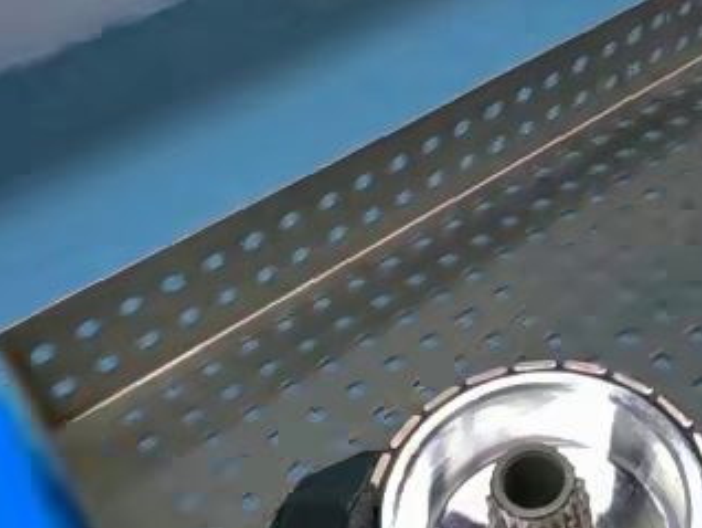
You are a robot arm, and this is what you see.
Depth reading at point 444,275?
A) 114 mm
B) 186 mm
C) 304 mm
C)
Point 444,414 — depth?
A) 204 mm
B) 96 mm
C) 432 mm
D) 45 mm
B)
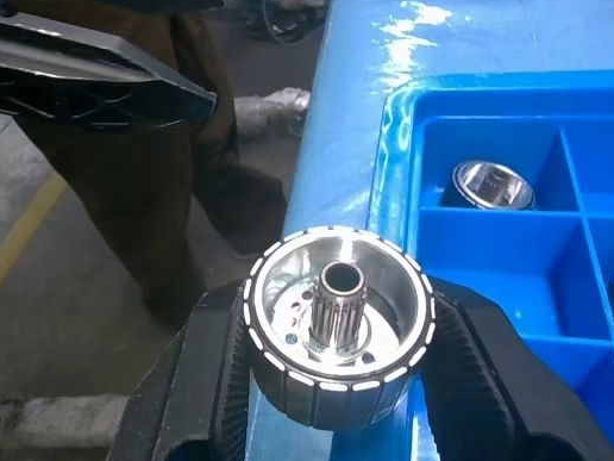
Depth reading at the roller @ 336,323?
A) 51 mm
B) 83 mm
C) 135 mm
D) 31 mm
B)
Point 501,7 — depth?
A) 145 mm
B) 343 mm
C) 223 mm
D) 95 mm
B)
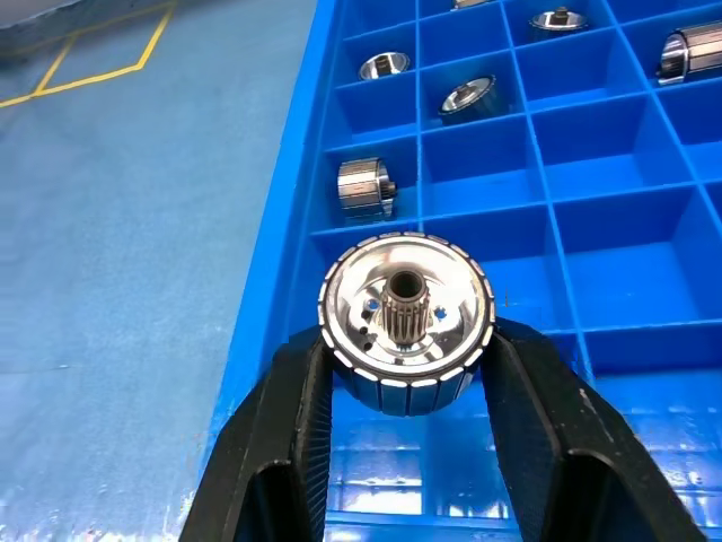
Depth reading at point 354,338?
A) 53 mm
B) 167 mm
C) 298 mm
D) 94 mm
D)
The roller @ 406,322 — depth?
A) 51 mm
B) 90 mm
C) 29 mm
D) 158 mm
B)
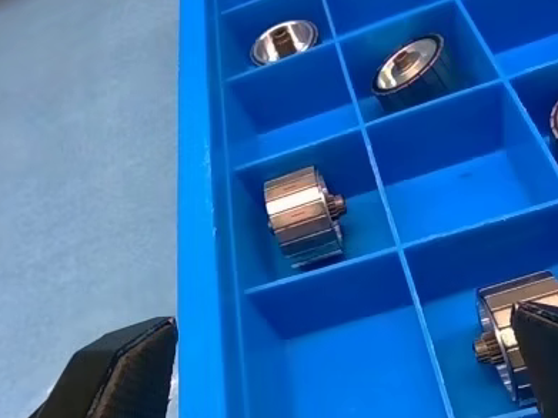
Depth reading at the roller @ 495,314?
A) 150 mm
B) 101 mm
A)
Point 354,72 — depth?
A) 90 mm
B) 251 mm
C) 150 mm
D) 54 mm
B)
